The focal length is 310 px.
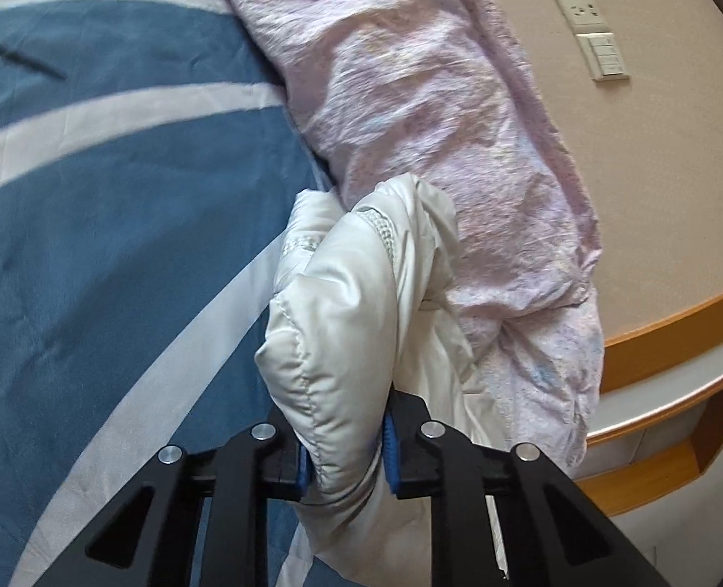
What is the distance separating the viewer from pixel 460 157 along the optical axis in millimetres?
287

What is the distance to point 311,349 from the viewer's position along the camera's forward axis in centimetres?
7.9

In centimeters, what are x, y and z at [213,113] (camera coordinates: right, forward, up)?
(-10.2, 17.2, 12.6)

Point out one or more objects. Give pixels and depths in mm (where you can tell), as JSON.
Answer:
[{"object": "wooden headboard ledge", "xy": [679, 344]}, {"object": "cream-white puffy quilted jacket", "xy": [346, 318], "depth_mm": 87}, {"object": "beige wall", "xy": [654, 167]}, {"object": "crumpled pink quilt", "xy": [427, 117], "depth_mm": 262}]

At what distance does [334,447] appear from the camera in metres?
0.080

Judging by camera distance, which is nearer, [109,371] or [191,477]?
[191,477]

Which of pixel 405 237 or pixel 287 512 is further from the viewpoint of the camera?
pixel 287 512

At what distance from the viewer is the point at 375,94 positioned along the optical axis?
0.799 feet

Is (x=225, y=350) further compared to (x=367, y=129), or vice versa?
(x=367, y=129)

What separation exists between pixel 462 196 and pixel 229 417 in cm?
28.0

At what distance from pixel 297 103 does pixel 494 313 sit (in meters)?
0.331

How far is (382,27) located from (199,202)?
248 millimetres

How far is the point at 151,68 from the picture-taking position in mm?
122

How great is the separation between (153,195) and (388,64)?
239 millimetres

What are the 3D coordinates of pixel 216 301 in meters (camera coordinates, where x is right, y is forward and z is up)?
(-0.076, 0.152, -0.004)

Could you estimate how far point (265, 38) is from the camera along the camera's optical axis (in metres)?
0.211

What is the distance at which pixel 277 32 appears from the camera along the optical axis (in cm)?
20.8

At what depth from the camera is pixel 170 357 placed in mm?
118
